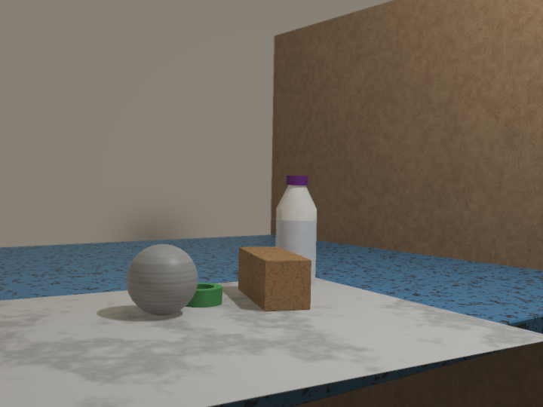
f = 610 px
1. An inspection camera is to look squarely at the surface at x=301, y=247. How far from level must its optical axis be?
0 degrees
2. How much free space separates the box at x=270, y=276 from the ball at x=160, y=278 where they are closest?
72mm
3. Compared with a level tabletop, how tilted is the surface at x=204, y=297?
90 degrees
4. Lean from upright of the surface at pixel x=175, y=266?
28 degrees
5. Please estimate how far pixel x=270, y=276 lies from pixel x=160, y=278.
123mm
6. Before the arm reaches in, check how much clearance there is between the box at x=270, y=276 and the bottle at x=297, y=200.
21mm
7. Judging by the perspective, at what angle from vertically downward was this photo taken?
88 degrees
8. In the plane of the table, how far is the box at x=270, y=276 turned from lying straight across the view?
75 degrees
